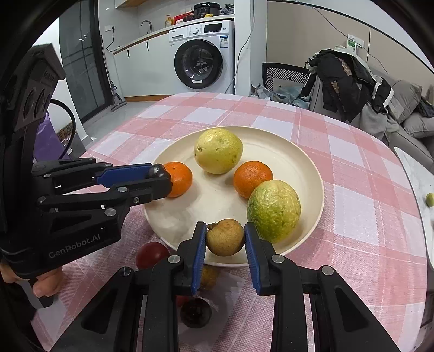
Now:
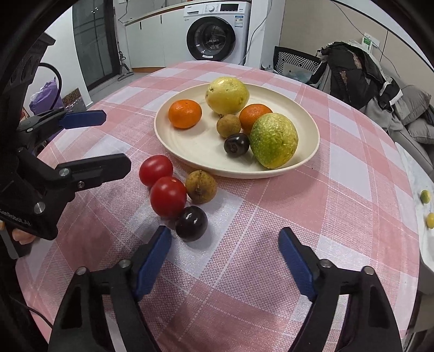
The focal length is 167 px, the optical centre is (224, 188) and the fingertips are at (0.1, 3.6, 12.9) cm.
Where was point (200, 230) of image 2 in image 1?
[204, 320]
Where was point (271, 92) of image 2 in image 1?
[266, 133]
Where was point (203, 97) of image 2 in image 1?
[192, 152]
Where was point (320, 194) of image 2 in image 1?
[325, 257]
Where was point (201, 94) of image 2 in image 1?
[191, 145]
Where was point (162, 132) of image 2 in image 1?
[151, 212]
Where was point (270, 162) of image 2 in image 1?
[270, 241]
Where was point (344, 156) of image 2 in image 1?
[349, 198]
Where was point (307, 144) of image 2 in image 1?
[311, 201]
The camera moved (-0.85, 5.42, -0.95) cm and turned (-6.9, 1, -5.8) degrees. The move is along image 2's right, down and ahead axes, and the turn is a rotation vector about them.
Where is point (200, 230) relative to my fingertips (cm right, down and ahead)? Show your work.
Match in image 1: (204, 320)
Lens distortion: too large to triangulate
Estimated depth ~ 11.3 cm
Right of the camera ~ -1.7 cm
Down from the camera ~ 3.0 cm
Offset = (right, down, depth) - fingertips = (-1.7, 3.0, 11.3) - (0.1, 3.6, 12.9) = (-1.8, -0.6, -1.6) cm
Is that point where the fingertips would close? maybe
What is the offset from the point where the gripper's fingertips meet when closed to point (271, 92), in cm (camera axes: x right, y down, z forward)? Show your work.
Match in image 1: (266, 133)
Lens distortion: too large to triangulate
Estimated depth ~ 22.7 cm
Right of the camera ~ 7.4 cm
Down from the camera ~ -15.3 cm
Offset = (right, down, depth) - fingertips = (7.4, -15.3, 22.7) - (0.1, 3.6, 12.9) = (7.3, -18.9, 9.8) cm
Is that point where the fingertips would close? no
